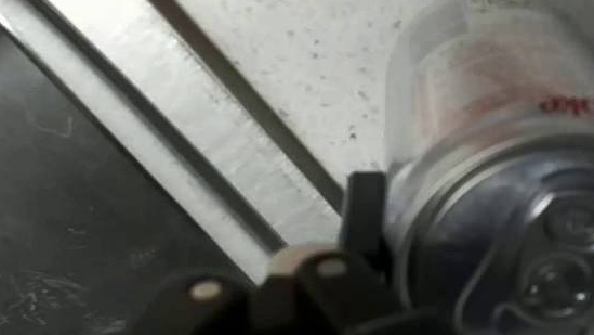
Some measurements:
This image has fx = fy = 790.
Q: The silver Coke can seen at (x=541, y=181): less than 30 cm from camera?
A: yes
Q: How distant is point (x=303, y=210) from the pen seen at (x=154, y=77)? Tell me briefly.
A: The camera can't see the pen from here.
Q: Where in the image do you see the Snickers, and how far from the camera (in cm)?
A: I'd need a view that shows the Snickers, and this one doesn't.
